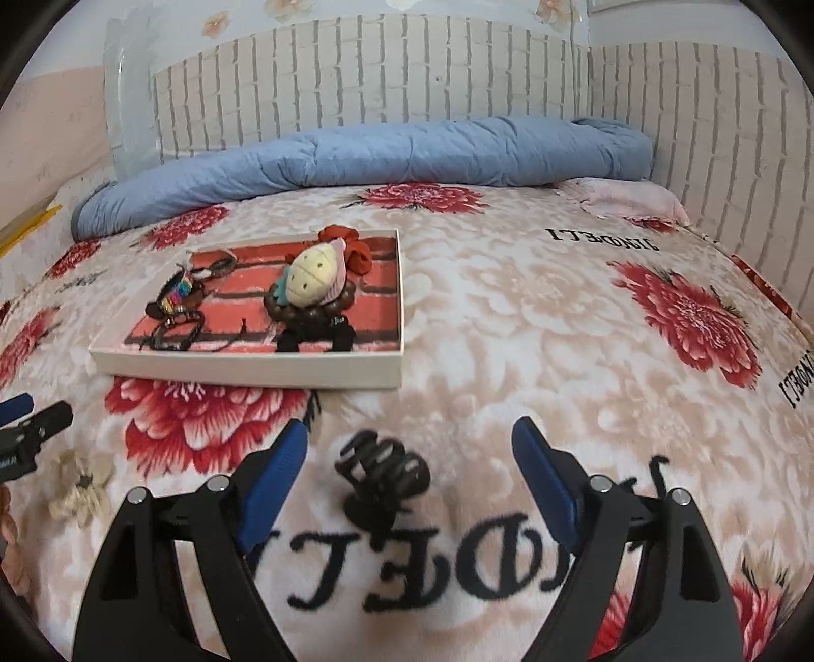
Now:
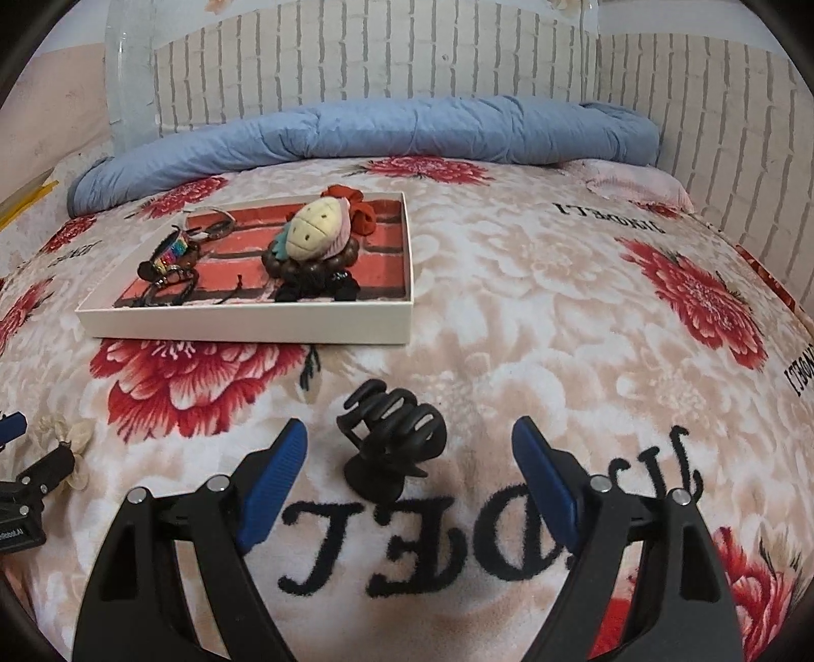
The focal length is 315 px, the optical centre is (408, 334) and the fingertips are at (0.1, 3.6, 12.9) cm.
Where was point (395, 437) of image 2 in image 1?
[386, 478]
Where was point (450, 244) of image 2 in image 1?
[443, 283]
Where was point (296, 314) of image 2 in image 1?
[297, 364]
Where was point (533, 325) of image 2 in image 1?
[519, 364]
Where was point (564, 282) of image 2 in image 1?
[553, 316]
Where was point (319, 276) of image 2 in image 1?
[318, 321]
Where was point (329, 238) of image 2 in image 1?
[325, 286]
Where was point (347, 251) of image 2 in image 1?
[344, 295]
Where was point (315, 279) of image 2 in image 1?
[314, 325]
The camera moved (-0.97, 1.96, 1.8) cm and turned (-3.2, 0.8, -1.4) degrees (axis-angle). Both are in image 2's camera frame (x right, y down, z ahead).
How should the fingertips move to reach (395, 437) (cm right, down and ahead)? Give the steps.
In image 1: (386, 478)
Lens distortion: too large to triangulate
Depth ~ 11.8 cm
Right of the camera = (x - centre x) * depth / focal length = (395 - 408) * 11.8 / 315 = -0.5 cm
Down from the camera = (y - centre y) * depth / focal length = (437 - 334) * 11.8 / 315 = 3.9 cm
From the fingertips = (right, down, depth) - fingertips = (-0.5, 3.9, 11.8) - (0.1, 3.6, 12.9) = (-0.6, 0.3, -1.1) cm
If I closed now, would that point be between the fingertips? yes
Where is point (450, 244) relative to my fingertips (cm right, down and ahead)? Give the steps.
In image 1: (443, 283)
Lens distortion: too large to triangulate
Depth ~ 31.3 cm
Right of the camera ~ 4.3 cm
Down from the camera ~ -9.3 cm
From the fingertips = (right, down, depth) - fingertips = (4.3, -9.3, 31.3) - (0.1, 3.6, 12.9) = (4.2, -12.9, 18.4) cm
If I closed now, would that point be between the fingertips? no
